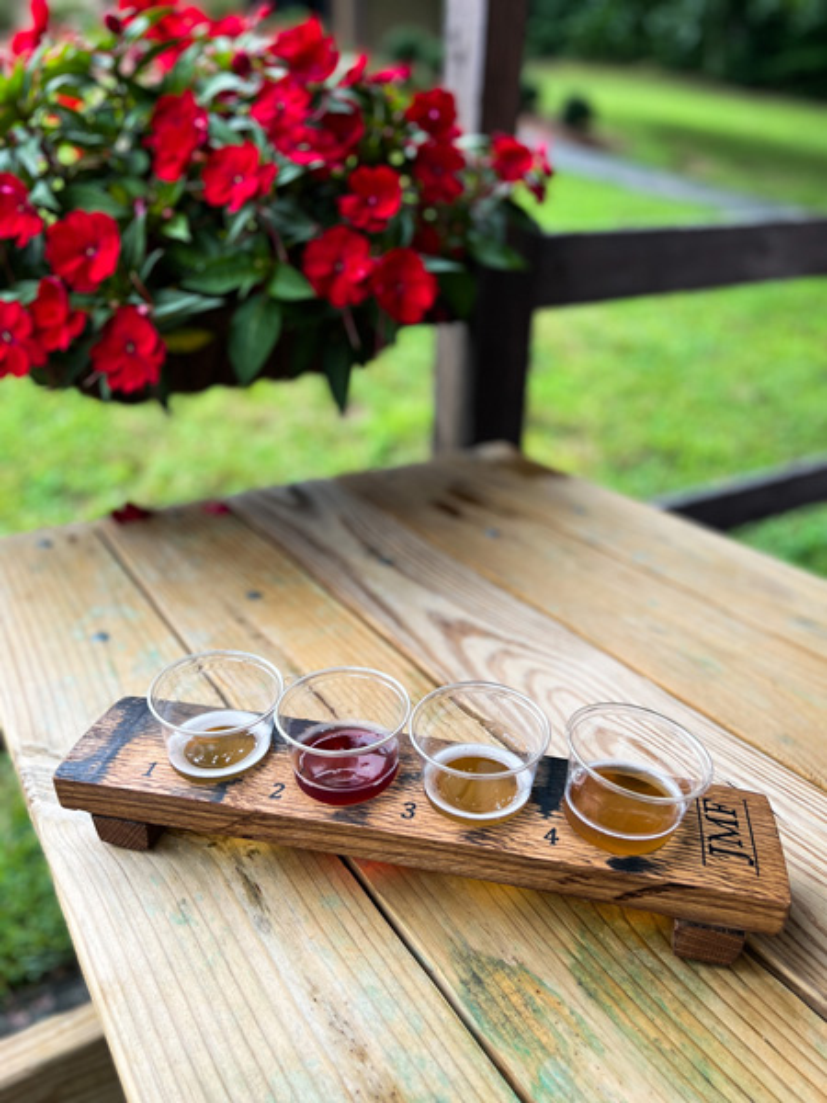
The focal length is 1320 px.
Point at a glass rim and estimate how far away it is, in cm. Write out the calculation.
Location: (662, 721)
Opposite edges: (568, 717), (710, 782)
Apparent span = √((710 − 568)² + (782 − 717)²) = 156 px
Actual span ≈ 7.9 cm
Depth = focal length × actual span / apparent span = 1320 × 7.9 / 156 = 66.8 cm
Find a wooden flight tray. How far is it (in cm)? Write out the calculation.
Location: (408, 830)
Opposite edges: (61, 769), (789, 890)
Apparent span = √((789 − 61)² + (890 − 769)²) = 738 px
Actual span ≈ 36.1 cm
Depth = focal length × actual span / apparent span = 1320 × 36.1 / 738 = 64.6 cm
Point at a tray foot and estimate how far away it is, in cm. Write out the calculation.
Location: (127, 831)
Opposite edges: (92, 822), (158, 837)
Apparent span = √((158 − 92)² + (837 − 822)²) = 68 px
Actual span ≈ 3.4 cm
Depth = focal length × actual span / apparent span = 1320 × 3.4 / 68 = 66.0 cm
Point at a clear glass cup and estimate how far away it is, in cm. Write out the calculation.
Location: (631, 776)
Opposite edges: (629, 705), (633, 853)
Apparent span = √((633 − 629)² + (853 − 705)²) = 148 px
Actual span ≈ 7.6 cm
Depth = focal length × actual span / apparent span = 1320 × 7.6 / 148 = 67.8 cm
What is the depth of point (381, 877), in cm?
66.5
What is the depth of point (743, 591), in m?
0.939
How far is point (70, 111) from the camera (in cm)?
95.4
